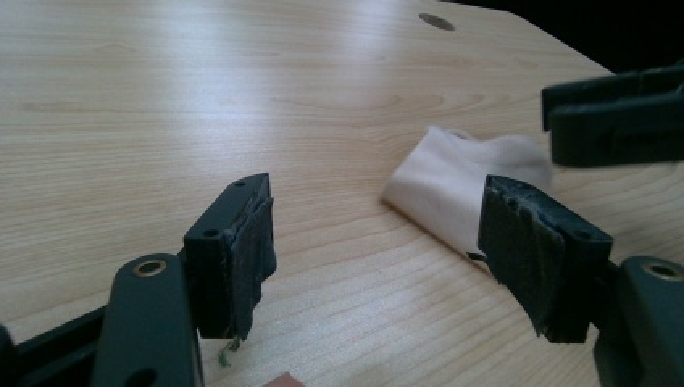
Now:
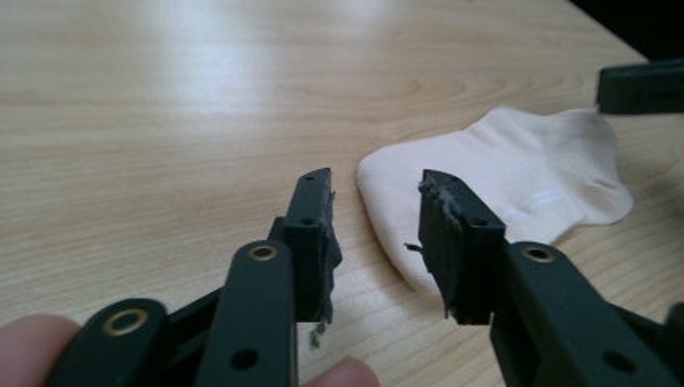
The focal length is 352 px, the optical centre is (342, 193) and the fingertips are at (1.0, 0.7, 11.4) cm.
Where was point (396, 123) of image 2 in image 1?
[377, 128]
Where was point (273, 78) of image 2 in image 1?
[264, 91]
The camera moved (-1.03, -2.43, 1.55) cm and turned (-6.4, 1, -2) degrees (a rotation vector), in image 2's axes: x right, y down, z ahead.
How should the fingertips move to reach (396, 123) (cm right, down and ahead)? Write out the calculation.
In image 1: (377, 128)
Lens distortion: small
With the camera's turn undone = (377, 128) rotated by (6.4, -1, 2) degrees = (375, 88)
Shift in y = 88 - 123 = -35 px
Pixels from centre = 88 - 193 = -105 px
Depth = (focal length * move down - pixels from centre * move ahead) / shift = (352 * (-2.43) - (-105) * 1.55) / (-35) = (-855.36 - (-162.75)) / (-35) = -692.61 / (-35) = 19.8 cm
Right of the camera = (x - centre x) * depth / focal length = (396 - 342) * 19.8 / 352 = 3.0 cm
Down from the camera = (y - centre y) * depth / focal length = (123 - 193) * 19.8 / 352 = -3.9 cm
Offset = (right, down, depth) - fingertips = (3.0, -3.9, 19.8) - (1.0, 0.7, 11.4) = (2.0, -4.6, 8.4) cm
Would closing now pinch that exact spot? no
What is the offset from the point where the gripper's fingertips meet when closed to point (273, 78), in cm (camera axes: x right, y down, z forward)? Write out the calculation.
In image 1: (264, 91)
Lens distortion: small
With the camera's turn undone = (264, 91) rotated by (6.4, -1, 2) degrees = (259, 43)
Shift in y = 43 - 78 = -35 px
Pixels from centre = 43 - 193 = -150 px
Depth = (focal length * move down - pixels from centre * move ahead) / shift = (352 * (-2.43) - (-150) * 1.55) / (-35) = (-855.36 - (-232.5)) / (-35) = -622.86 / (-35) = 17.8 cm
Right of the camera = (x - centre x) * depth / focal length = (273 - 342) * 17.8 / 352 = -3.5 cm
Down from the camera = (y - centre y) * depth / focal length = (78 - 193) * 17.8 / 352 = -5.8 cm
Offset = (right, down, depth) - fingertips = (-3.5, -5.8, 17.8) - (1.0, 0.7, 11.4) = (-4.5, -6.5, 6.4) cm
Would closing now pinch that exact spot? no
